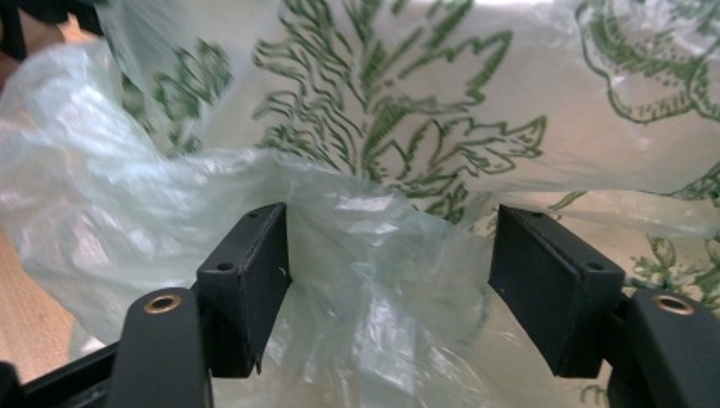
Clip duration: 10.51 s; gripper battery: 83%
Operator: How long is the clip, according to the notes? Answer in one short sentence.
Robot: The clip lasts 10.51 s.
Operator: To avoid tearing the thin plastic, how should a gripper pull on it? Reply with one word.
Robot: Gently
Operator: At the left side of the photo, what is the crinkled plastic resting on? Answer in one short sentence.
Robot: The crinkled plastic is on a light brown, wood-like surface.
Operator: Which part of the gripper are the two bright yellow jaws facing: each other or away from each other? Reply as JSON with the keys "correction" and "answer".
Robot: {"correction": "The jaws are black, not bright yellow.", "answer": "each other"}
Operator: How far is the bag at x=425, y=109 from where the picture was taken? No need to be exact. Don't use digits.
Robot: eight centimetres
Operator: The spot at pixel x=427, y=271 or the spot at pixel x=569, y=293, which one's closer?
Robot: the spot at pixel x=569, y=293
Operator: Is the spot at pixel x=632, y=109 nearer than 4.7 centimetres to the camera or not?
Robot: no
